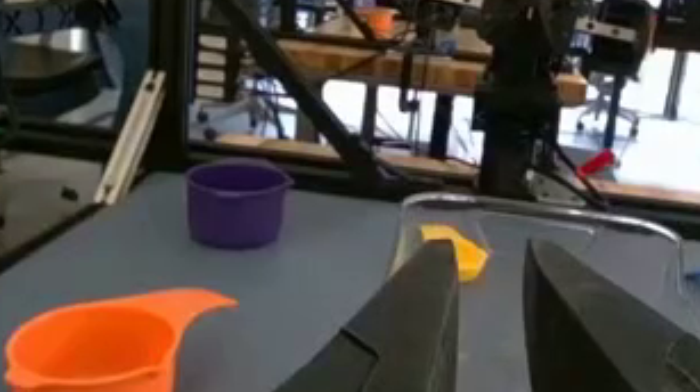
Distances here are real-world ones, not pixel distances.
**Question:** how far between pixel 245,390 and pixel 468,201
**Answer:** roughly 13.9 inches

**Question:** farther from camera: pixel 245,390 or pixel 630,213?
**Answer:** pixel 630,213

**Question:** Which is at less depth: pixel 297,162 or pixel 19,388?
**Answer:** pixel 19,388

